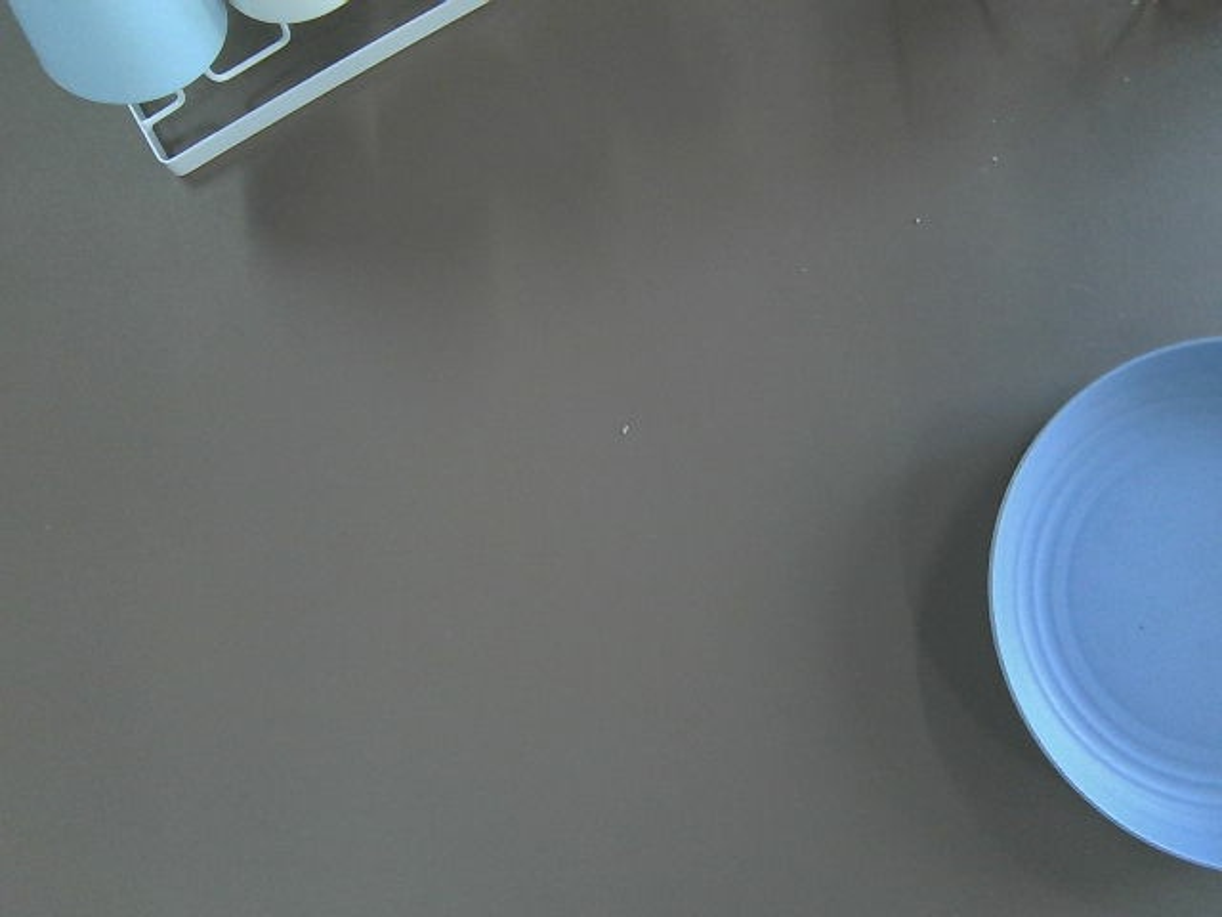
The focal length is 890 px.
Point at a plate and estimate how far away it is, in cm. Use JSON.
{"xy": [1127, 614], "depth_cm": 39.9}
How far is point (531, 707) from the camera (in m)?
0.406
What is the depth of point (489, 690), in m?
0.408
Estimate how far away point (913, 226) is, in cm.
42.8
